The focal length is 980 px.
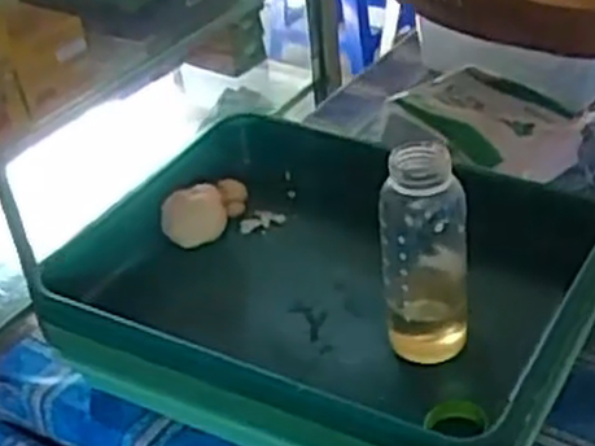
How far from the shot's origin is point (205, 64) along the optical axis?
1.851 metres

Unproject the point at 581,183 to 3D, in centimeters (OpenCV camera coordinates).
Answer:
(27.1, -3.8, 90.5)

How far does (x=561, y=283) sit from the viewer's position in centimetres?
73.7

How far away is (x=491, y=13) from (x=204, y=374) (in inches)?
17.33

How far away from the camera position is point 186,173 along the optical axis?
828 mm

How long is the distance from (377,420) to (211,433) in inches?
6.15

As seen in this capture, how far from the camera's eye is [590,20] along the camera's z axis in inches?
32.78

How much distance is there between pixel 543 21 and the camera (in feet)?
2.774

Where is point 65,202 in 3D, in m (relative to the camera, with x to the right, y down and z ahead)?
(-0.461, -0.039, 2.060)

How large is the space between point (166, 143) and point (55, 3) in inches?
25.82

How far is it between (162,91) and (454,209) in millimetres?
1415

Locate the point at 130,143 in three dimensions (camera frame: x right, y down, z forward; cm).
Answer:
(-32.6, -15.9, 202.1)

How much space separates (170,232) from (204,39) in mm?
953

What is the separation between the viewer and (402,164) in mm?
606

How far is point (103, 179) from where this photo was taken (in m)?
2.062

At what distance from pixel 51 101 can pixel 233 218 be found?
2.035 feet

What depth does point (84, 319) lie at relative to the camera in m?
0.674

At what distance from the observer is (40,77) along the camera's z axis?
4.332 feet
